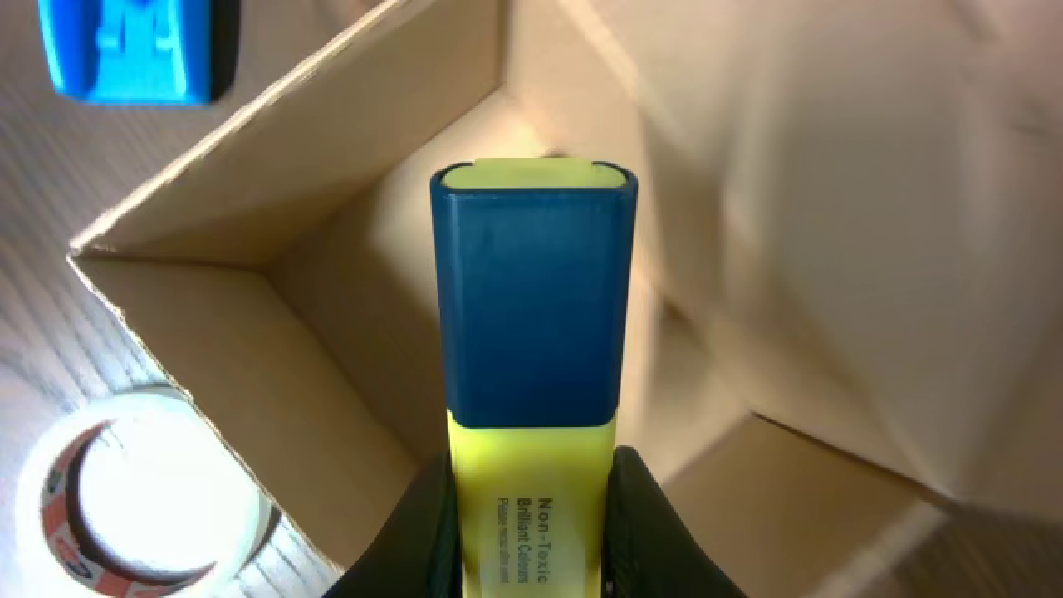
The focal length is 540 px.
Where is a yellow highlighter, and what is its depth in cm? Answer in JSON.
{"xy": [533, 216], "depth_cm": 6.2}
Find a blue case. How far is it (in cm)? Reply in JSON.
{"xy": [127, 47], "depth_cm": 21.2}
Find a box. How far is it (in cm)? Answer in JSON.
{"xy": [842, 379], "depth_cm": 15.2}
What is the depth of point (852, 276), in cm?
14.8
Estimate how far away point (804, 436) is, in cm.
20.3
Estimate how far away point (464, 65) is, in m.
0.183
